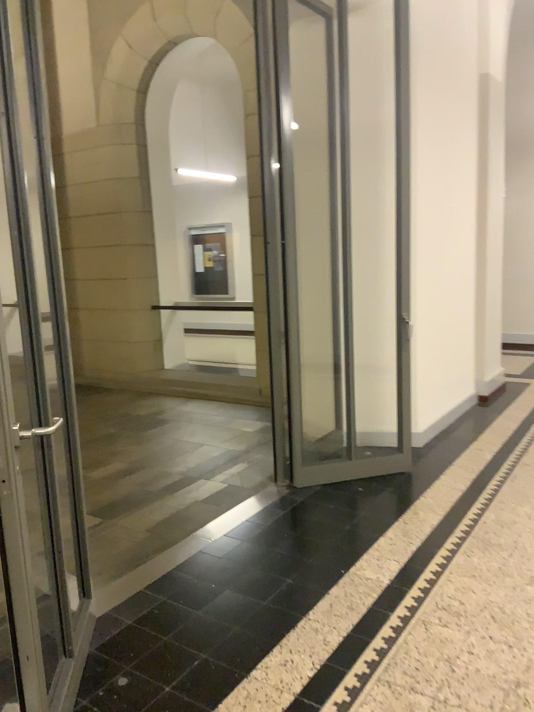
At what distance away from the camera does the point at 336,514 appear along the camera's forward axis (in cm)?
337

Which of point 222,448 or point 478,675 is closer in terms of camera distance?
point 478,675

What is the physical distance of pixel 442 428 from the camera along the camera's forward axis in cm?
468

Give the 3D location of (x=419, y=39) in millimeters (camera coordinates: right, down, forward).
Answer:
(1092, -2192, 4195)

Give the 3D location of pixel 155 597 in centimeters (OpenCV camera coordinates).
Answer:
(-48, 110, 260)

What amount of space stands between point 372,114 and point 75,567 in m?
3.49

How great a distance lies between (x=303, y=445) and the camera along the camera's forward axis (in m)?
4.27

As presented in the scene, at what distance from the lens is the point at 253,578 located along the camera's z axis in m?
2.74

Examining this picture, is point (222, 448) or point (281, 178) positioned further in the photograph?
point (222, 448)

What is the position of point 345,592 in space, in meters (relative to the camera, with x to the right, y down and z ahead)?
(0.35, 1.07, 2.59)

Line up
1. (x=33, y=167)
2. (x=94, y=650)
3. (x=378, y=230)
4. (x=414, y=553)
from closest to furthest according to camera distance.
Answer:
(x=33, y=167) < (x=94, y=650) < (x=414, y=553) < (x=378, y=230)

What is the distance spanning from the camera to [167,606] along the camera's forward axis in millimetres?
2539

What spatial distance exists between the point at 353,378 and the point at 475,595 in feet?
7.08

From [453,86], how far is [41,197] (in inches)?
150

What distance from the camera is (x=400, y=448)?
4203mm

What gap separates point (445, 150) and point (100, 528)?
3.65m

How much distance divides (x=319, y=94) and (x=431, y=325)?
1.88 meters

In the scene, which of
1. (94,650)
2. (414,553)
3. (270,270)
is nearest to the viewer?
(94,650)

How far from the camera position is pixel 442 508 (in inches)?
133

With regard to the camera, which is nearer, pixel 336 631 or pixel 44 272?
pixel 44 272

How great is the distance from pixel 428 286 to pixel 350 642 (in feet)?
9.30

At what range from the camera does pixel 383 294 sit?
4359 mm

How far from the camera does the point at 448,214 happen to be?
470cm
